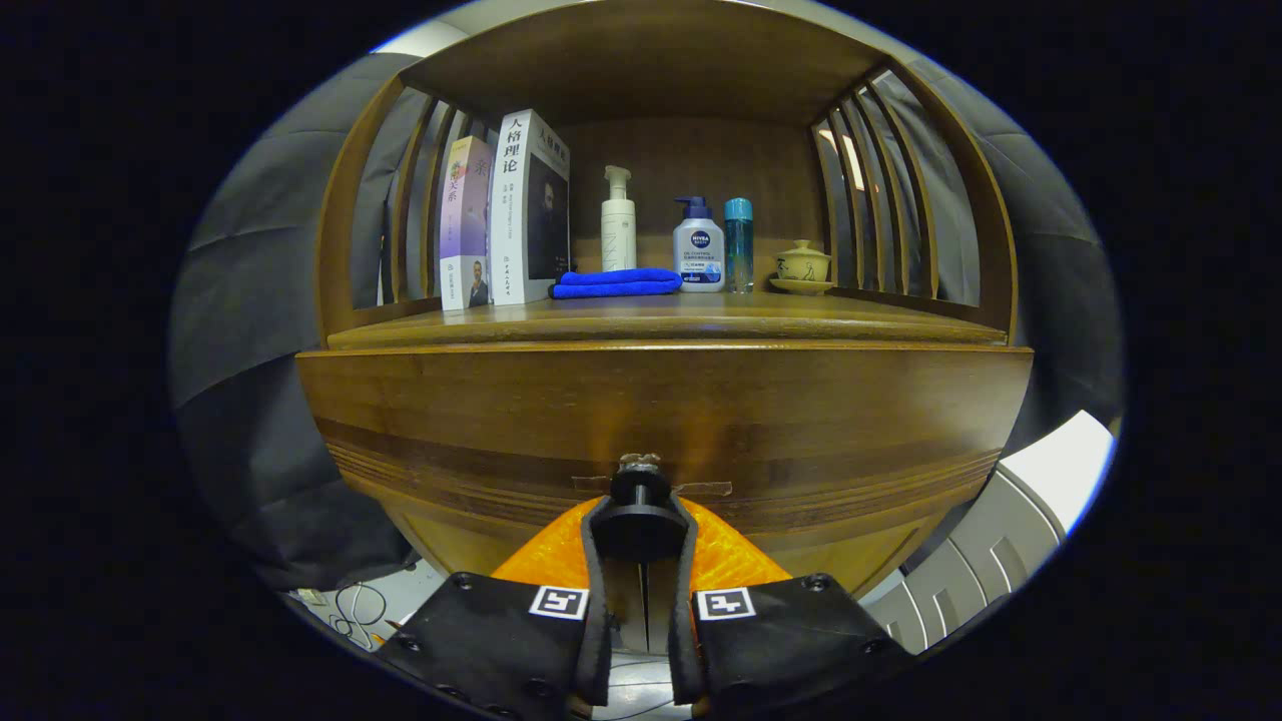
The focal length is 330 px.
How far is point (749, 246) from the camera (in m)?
0.36
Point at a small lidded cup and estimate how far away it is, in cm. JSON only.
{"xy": [803, 264], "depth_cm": 35.8}
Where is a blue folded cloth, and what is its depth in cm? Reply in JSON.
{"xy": [616, 283], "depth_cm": 32.4}
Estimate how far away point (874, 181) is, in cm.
25.4
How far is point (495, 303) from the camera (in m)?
0.29
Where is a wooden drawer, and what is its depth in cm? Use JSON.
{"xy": [661, 421], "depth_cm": 15.2}
